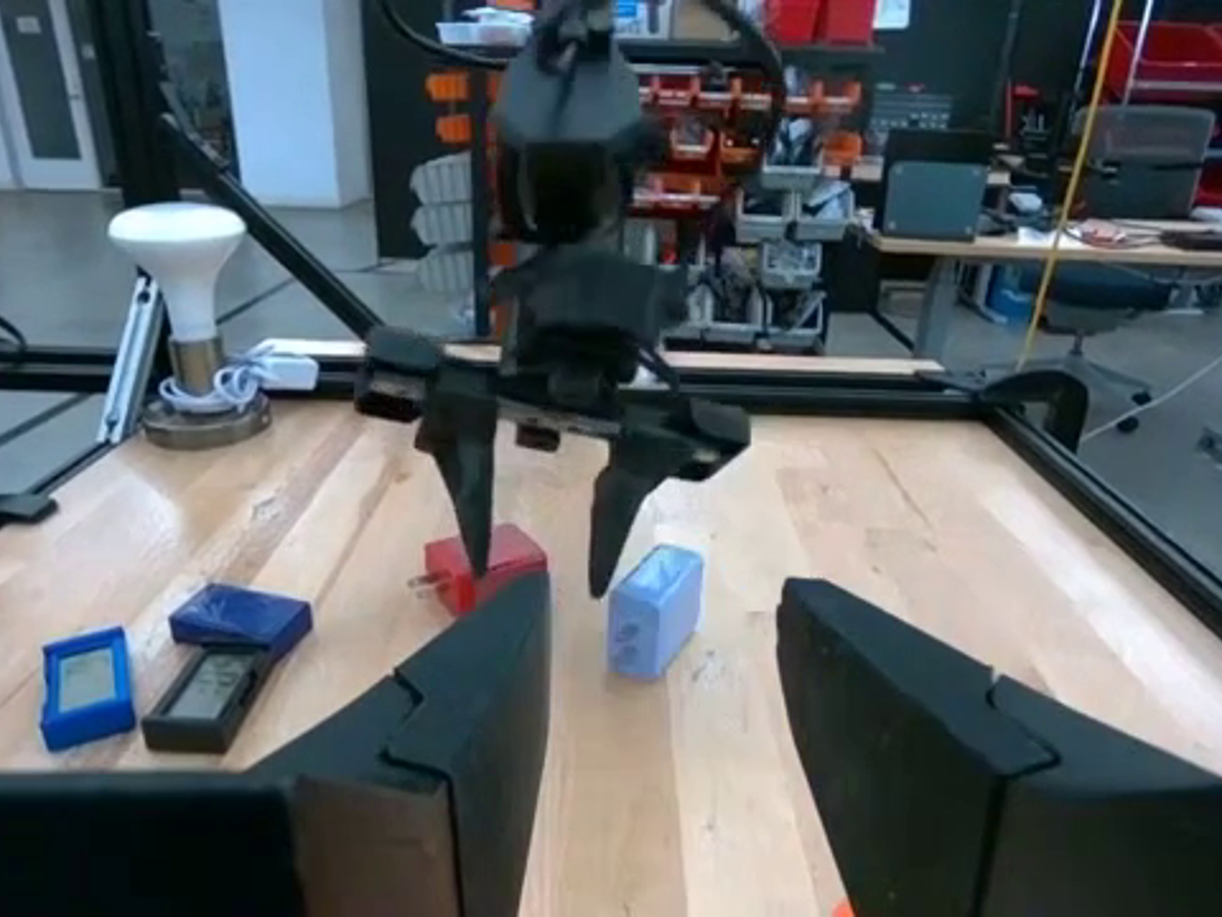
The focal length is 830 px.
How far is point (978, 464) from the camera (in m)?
0.64
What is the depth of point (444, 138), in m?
2.71
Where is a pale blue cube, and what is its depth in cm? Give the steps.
Position in the image: (653, 612)
Edge pixels: (649, 682), (657, 547)
Apparent span = √((657 - 649)² + (682 - 547)²) = 135 px
Real span ≈ 6.9 cm
Distance from the camera = focal length · real span / apparent span = 830 · 6.9 / 135 = 42.4 cm
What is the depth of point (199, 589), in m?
0.46
